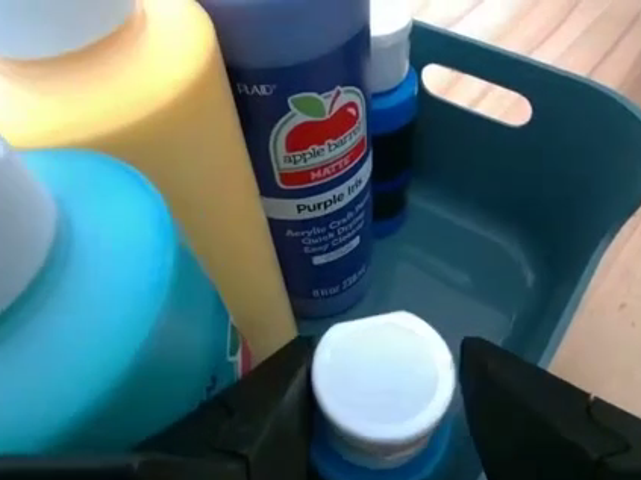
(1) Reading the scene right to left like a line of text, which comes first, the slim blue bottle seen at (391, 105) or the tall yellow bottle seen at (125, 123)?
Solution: the slim blue bottle
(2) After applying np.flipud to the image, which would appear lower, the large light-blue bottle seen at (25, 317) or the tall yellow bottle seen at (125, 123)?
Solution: the tall yellow bottle
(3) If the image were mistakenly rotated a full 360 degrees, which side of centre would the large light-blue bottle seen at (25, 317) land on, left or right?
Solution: left
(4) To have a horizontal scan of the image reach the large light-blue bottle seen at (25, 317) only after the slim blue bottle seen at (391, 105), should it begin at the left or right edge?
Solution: right
